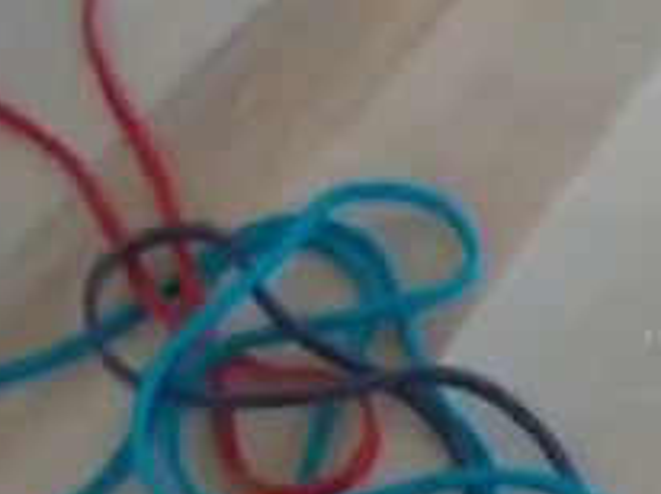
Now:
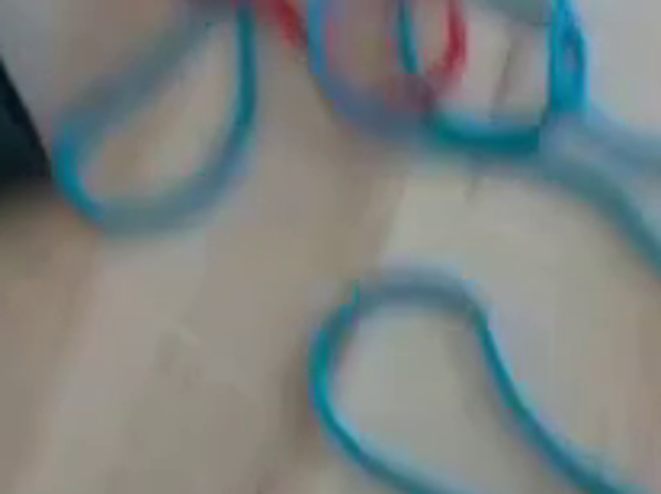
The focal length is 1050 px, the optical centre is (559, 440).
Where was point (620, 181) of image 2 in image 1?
out of view
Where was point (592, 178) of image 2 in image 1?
out of view
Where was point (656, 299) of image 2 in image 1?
out of view
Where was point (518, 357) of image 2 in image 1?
out of view
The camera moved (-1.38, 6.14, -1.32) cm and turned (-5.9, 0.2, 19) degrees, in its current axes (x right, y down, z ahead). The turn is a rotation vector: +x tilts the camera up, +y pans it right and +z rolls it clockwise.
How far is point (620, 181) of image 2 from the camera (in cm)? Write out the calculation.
Same point in image 1: out of view, so can't triangulate
Estimated depth ≈ 16.4 cm
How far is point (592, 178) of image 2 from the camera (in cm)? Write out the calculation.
Same point in image 1: out of view, so can't triangulate
Estimated depth ≈ 16.5 cm
